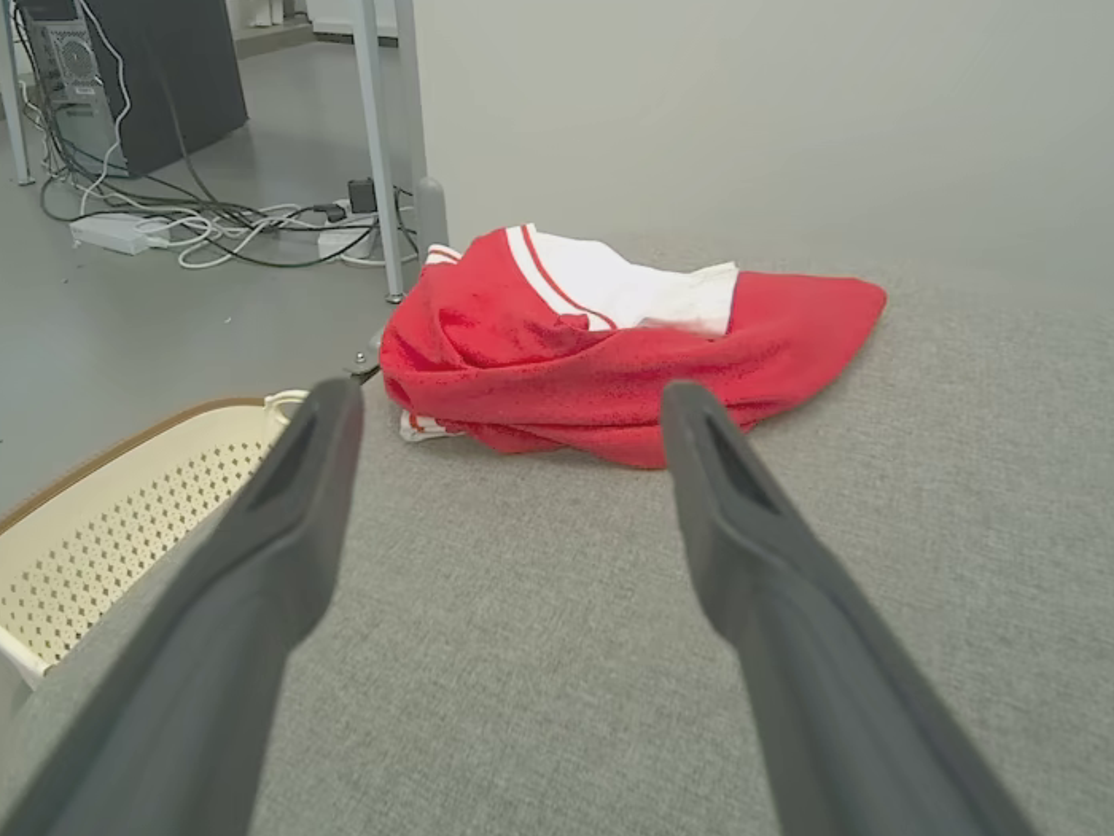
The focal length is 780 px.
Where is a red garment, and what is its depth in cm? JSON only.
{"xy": [540, 338], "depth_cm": 29.1}
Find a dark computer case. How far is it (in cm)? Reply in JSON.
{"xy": [158, 0], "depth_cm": 178.8}
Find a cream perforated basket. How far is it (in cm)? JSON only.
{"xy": [72, 545], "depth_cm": 68.1}
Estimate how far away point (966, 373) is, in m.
0.34
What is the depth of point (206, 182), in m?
1.80
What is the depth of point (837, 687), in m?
0.07
